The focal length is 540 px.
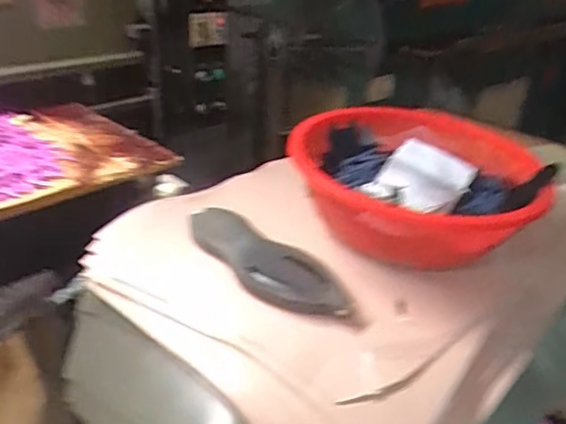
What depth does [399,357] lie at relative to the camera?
68.9 centimetres

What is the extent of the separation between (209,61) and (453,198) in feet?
2.828

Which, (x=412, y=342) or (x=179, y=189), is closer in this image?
(x=412, y=342)

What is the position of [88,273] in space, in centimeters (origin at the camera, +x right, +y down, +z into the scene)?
(-32.3, 10.2, 89.0)

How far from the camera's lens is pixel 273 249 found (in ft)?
2.665

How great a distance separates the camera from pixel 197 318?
74.7 centimetres

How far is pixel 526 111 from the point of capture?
8.624 ft

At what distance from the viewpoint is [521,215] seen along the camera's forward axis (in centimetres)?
73.5

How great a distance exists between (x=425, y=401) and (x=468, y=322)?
0.147 m

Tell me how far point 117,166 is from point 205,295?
0.442 metres

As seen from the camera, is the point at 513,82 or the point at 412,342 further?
the point at 513,82

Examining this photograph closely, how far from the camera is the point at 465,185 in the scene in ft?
2.621

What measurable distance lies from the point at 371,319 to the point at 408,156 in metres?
0.249

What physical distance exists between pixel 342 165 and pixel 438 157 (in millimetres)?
221

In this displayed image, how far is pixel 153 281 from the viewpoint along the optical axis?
2.787 ft

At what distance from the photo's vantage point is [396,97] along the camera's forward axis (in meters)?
2.030

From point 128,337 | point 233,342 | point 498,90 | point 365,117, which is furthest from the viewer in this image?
point 498,90

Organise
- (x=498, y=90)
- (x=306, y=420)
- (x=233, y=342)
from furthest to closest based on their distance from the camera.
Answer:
(x=498, y=90) > (x=233, y=342) > (x=306, y=420)

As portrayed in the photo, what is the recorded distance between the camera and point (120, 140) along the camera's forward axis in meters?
1.212

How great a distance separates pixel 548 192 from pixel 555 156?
3.705 feet

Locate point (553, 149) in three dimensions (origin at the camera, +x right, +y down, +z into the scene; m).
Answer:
(0.882, -0.205, 1.789)

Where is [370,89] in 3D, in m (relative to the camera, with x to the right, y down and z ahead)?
(0.293, -0.413, 1.826)
